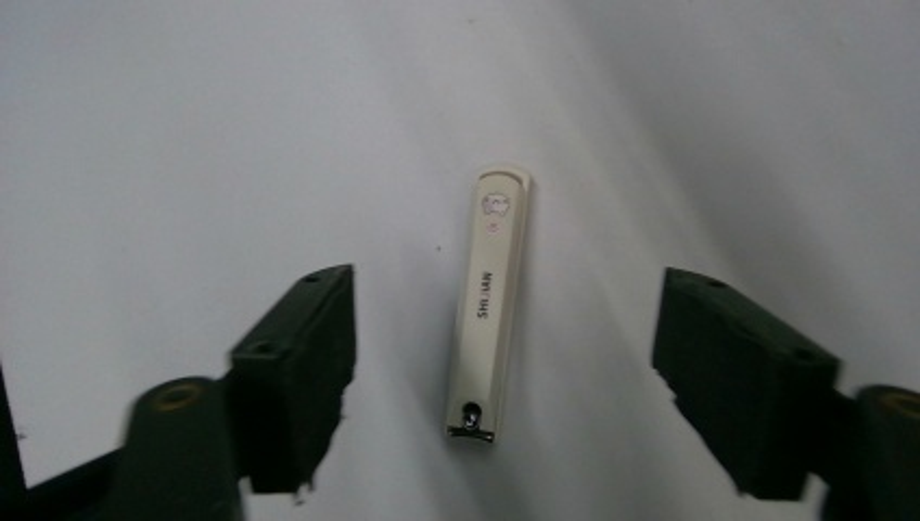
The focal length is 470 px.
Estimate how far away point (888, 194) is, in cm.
11.9
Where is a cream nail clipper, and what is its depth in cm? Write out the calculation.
Position in the image: (493, 305)
Edges: (469, 437), (505, 170)
Apparent size = √((505 − 469)² + (437 − 170)²) = 269 px
Real size ≈ 6.8 cm
Depth = focal length × real size ÷ apparent size = 470 × 6.8 ÷ 269 = 11.9 cm
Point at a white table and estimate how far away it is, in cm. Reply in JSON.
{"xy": [163, 131], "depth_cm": 15.1}
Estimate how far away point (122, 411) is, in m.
0.132
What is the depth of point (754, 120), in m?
0.127
